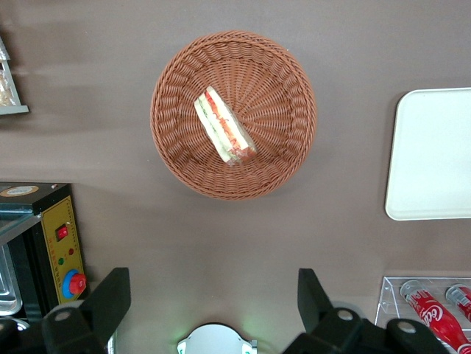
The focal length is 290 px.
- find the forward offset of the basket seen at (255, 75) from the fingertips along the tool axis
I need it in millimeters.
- Approx. 389 mm.
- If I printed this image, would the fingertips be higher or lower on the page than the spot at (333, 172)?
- Lower.
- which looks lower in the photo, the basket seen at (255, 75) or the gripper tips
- The gripper tips.
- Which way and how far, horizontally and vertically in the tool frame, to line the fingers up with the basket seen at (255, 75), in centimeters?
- 4.7 cm right, 18.1 cm up.
